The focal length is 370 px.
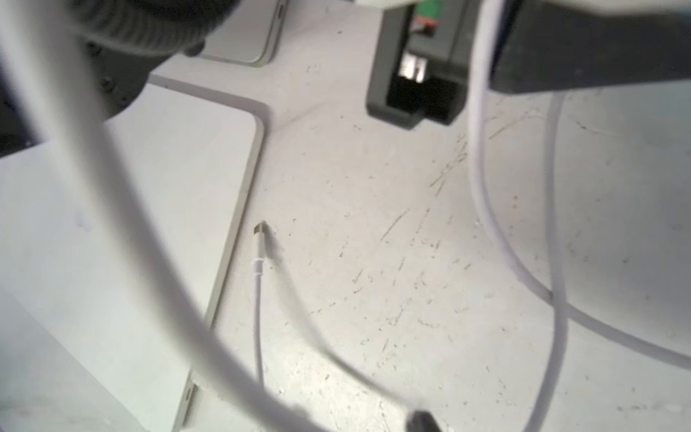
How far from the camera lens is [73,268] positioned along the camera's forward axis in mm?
325

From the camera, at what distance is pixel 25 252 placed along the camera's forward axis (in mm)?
368

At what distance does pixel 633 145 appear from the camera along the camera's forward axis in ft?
0.496

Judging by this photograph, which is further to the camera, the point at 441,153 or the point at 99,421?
the point at 99,421

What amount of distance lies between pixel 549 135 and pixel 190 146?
221mm

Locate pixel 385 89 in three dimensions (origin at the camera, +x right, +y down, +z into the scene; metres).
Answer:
(0.010, -0.029, 0.093)

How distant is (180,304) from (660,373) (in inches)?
6.72

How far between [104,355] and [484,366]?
291mm

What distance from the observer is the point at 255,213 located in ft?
0.804

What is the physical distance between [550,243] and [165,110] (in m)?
0.263

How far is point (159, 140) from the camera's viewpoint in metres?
0.277

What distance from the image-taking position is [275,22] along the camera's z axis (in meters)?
0.239

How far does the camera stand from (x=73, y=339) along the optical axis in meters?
0.320

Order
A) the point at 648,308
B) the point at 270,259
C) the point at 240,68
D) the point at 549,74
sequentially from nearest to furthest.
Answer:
1. the point at 549,74
2. the point at 648,308
3. the point at 270,259
4. the point at 240,68

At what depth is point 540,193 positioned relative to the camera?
0.547 feet

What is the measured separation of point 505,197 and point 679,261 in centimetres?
6.9

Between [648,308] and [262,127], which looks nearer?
[648,308]

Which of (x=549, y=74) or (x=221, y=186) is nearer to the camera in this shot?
(x=549, y=74)

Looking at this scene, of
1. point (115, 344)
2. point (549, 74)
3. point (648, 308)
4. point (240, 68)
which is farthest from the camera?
point (115, 344)

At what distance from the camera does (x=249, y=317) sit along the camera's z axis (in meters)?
0.240

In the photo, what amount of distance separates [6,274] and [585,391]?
50.5 centimetres

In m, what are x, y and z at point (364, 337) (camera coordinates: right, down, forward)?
(0.011, 0.063, 0.201)

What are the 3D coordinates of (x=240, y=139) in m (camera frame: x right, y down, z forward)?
(-0.067, -0.045, 0.240)
